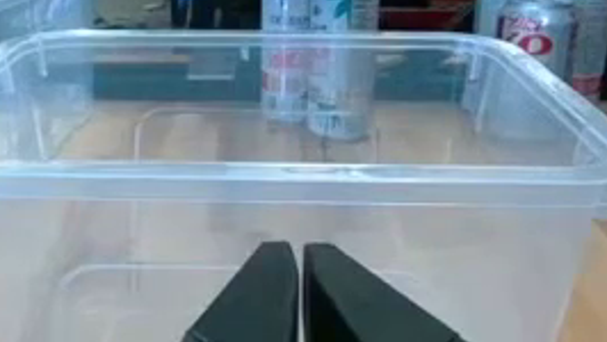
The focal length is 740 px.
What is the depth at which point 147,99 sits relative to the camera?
15.13 inches

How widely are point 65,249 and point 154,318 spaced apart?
39 mm

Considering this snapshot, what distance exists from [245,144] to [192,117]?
0.03m

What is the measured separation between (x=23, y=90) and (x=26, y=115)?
12 mm

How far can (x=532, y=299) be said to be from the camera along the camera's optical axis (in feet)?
0.79

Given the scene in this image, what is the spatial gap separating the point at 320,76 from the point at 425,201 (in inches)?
6.74

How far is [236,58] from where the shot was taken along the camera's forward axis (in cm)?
37.0

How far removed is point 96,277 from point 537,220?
0.14 metres

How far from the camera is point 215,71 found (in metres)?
0.38

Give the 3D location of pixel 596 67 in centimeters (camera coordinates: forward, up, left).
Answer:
(68.8, 9.4, -26.2)

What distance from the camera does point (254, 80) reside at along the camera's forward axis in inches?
14.83

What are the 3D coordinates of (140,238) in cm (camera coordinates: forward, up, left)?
(22.9, -2.1, 5.1)

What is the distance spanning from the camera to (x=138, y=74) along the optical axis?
14.90 inches

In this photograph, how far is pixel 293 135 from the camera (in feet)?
1.25

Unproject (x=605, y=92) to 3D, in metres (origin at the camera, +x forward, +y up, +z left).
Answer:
(0.775, 0.080, -0.303)

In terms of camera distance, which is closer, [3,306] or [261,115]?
[3,306]

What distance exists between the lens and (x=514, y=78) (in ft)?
1.06

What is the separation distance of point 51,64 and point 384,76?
0.552 feet

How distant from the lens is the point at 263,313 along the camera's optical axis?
0.263 ft
